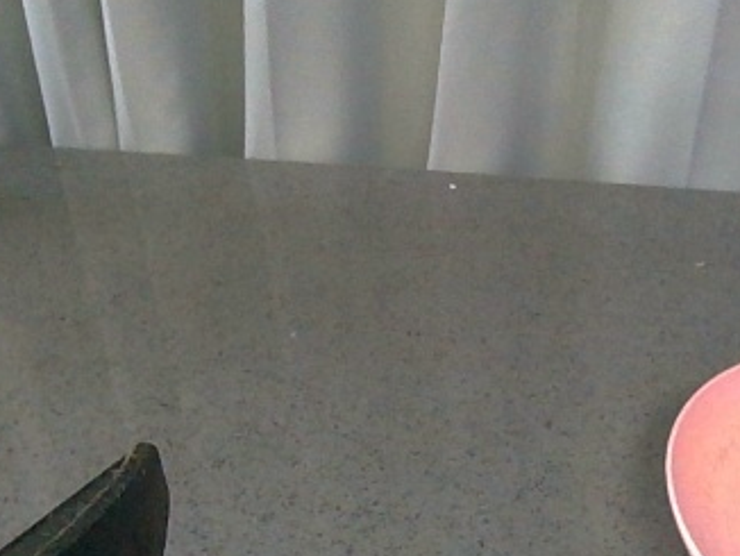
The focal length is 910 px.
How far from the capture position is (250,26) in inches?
27.57

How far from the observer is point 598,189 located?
72.4 centimetres

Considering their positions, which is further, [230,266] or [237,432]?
[230,266]

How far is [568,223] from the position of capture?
672mm

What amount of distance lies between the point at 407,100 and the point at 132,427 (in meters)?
0.372

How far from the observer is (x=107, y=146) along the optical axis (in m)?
0.809

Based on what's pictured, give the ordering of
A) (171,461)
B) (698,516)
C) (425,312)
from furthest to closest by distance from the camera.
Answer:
(425,312) → (171,461) → (698,516)

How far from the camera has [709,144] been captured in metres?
0.694

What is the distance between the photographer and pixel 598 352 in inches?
20.77

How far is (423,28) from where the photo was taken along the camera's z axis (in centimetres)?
70.3

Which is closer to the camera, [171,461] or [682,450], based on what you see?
[682,450]

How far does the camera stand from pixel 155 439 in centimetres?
47.5

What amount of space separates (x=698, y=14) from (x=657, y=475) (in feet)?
1.175

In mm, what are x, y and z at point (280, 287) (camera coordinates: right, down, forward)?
(-58, 6, 605)

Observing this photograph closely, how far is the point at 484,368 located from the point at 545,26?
299 millimetres

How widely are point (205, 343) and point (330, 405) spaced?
9.9cm

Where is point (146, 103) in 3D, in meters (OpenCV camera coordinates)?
(-0.183, -0.144, 0.766)

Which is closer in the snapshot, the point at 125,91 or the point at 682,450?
the point at 682,450

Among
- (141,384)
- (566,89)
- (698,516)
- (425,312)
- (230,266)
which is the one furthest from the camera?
(566,89)

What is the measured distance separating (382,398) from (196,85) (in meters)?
0.382

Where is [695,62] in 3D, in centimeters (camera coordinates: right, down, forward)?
(24.0, -15.8, 65.1)

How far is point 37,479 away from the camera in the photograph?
454 mm

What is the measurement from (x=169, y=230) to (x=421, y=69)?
0.232 m
